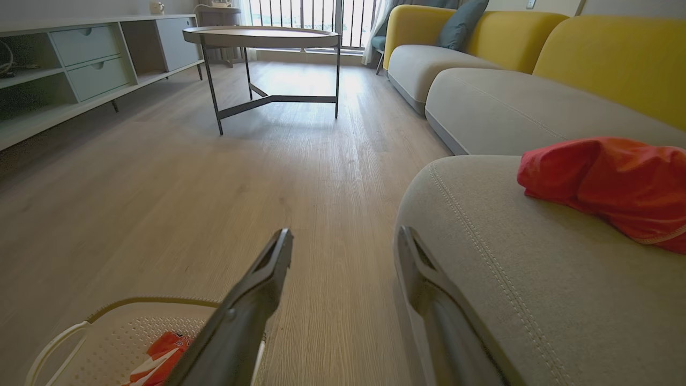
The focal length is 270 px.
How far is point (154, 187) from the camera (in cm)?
99.1
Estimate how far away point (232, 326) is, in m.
0.067
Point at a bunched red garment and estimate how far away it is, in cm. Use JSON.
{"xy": [616, 187], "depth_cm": 27.7}
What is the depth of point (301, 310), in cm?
60.2
